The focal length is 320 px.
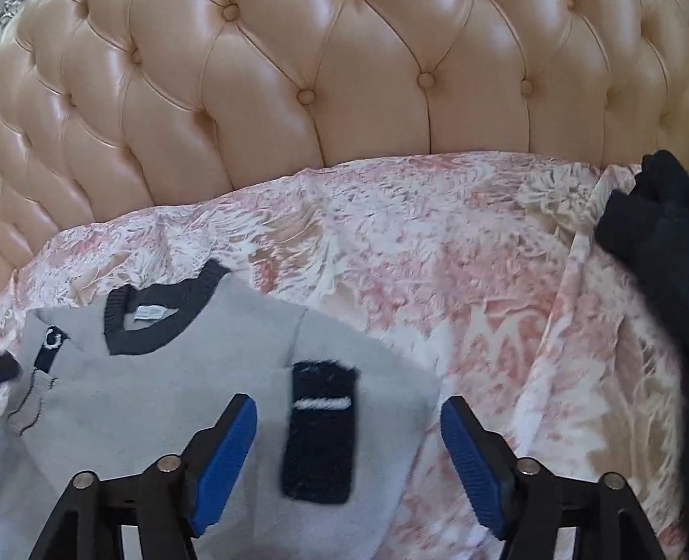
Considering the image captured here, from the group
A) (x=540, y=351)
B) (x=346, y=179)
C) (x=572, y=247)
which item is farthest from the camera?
(x=346, y=179)

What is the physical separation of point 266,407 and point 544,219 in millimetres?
227

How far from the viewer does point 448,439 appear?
3.80 inches

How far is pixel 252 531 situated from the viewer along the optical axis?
0.09m

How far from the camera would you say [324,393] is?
0.433 ft

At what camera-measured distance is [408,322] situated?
167 millimetres

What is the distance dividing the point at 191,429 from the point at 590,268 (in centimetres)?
25.4

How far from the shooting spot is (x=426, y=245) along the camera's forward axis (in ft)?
0.68

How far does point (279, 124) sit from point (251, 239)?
185 mm

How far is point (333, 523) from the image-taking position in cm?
9.4

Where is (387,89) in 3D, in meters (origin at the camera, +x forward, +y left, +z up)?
(0.322, -0.047, 0.220)

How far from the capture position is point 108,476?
0.12 meters

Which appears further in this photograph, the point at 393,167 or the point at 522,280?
the point at 393,167

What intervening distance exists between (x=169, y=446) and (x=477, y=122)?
1.413ft

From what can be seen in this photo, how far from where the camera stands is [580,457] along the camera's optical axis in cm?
9.9

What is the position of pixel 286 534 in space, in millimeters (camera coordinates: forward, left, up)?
(91, 22, -93)

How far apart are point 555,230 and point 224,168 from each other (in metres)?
0.38

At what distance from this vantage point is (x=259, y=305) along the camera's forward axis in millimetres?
179

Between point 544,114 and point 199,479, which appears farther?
point 544,114

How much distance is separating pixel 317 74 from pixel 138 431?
0.36 meters

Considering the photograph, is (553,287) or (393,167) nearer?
(553,287)

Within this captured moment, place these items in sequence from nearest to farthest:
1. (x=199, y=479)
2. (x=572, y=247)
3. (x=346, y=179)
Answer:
(x=199, y=479) → (x=572, y=247) → (x=346, y=179)

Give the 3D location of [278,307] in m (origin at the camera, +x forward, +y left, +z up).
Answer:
(0.176, 0.037, -0.015)
